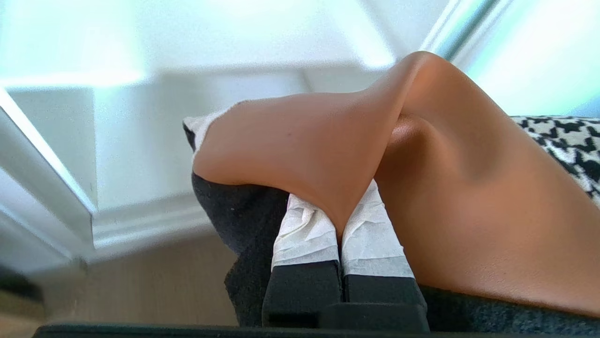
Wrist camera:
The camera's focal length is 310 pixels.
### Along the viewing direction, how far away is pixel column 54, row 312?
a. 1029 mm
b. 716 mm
b

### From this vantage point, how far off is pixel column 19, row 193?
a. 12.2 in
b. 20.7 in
b

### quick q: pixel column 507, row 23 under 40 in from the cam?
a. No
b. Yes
b

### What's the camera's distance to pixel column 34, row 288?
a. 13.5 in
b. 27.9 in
b

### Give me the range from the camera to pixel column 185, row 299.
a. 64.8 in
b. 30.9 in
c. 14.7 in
b

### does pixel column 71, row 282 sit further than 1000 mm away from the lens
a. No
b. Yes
a

